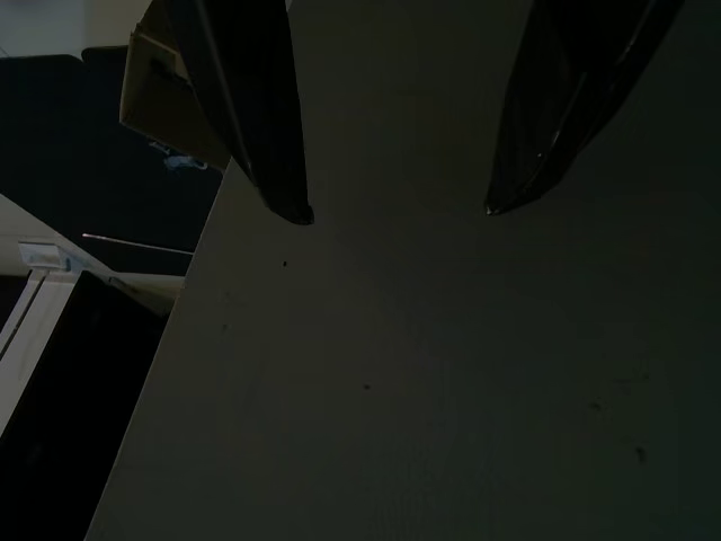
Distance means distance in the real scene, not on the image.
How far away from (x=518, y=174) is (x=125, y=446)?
0.138 metres

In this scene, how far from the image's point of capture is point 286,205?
96 millimetres

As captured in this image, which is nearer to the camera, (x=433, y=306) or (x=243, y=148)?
(x=243, y=148)

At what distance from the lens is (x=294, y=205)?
0.097m

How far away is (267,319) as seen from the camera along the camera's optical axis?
0.139 meters

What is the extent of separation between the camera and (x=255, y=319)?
0.140m

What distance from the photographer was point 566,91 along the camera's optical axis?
72mm

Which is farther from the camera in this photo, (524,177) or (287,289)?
(287,289)

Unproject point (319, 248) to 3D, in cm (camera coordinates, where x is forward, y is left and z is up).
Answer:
(14.0, 1.3, 0.9)

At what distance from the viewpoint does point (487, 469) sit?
4.18 inches

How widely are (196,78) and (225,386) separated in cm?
9.3

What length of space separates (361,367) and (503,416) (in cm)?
3.9

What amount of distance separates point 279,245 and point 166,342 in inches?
1.95

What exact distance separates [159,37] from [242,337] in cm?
84.4

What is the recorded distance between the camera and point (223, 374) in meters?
0.137

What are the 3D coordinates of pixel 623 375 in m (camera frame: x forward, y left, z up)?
(0.106, -0.062, -0.023)

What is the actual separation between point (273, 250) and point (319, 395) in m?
0.049

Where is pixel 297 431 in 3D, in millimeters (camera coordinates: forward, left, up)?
(123, 17, -42)

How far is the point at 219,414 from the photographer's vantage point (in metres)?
0.133

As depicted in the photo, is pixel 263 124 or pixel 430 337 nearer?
pixel 263 124

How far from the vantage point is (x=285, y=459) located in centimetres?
12.1
